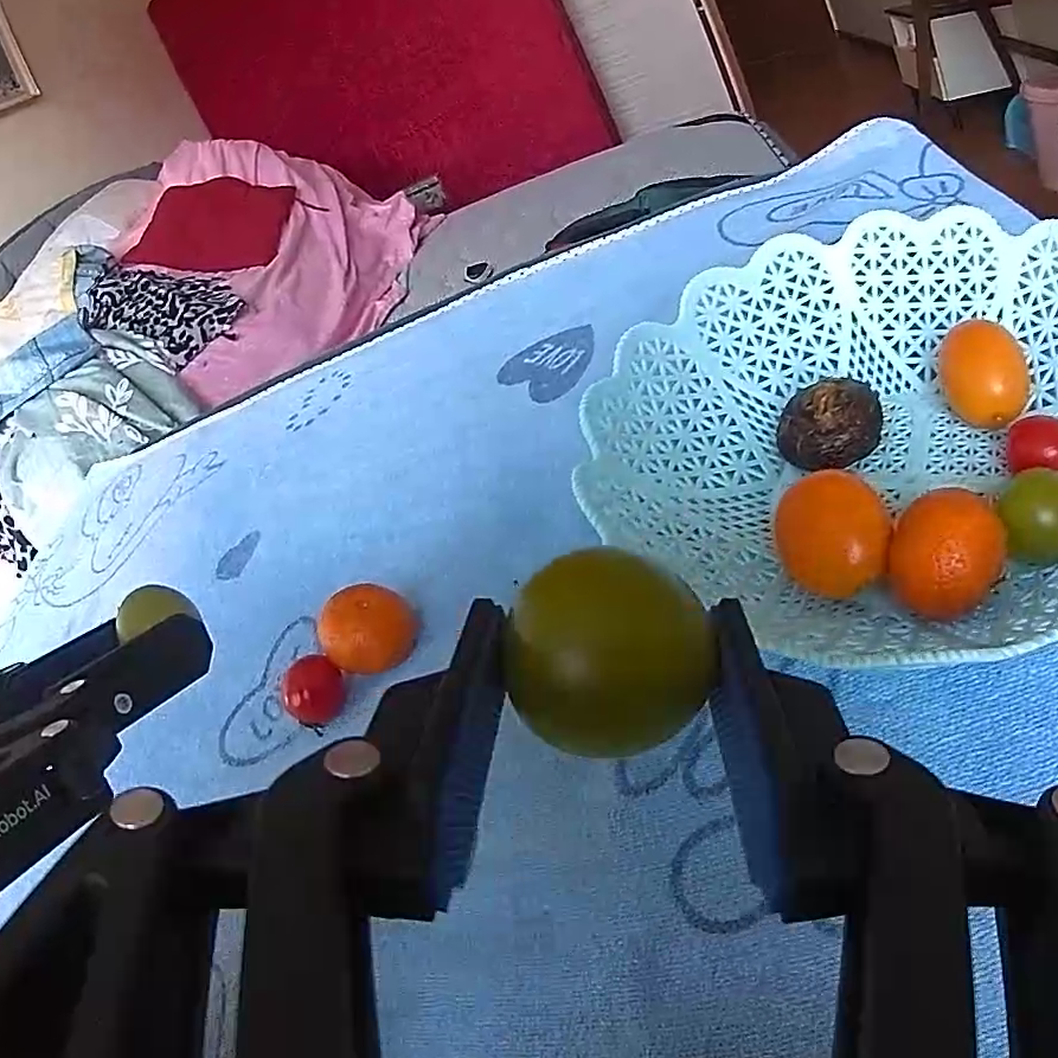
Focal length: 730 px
### Compared to 5 cm, is the dark green tomato at column 610, row 645 wider?
Options: Yes | No
No

### Between the pale blue lattice basket at column 683, row 473 and the red tomato at column 1038, row 441, how far is it?
Options: 12.6 cm | 6.0 cm | 26.5 cm
12.6 cm

